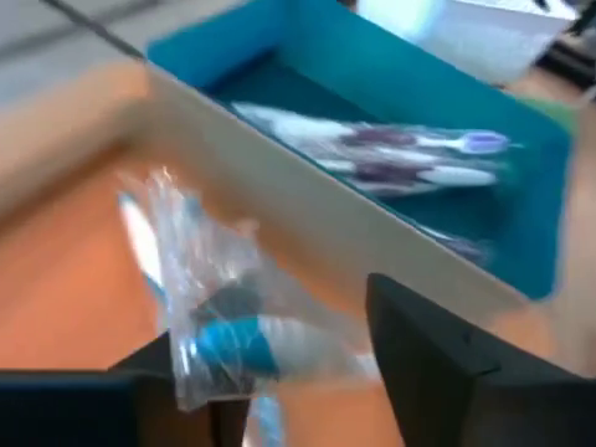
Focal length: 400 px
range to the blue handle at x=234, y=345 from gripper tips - 0.043 m
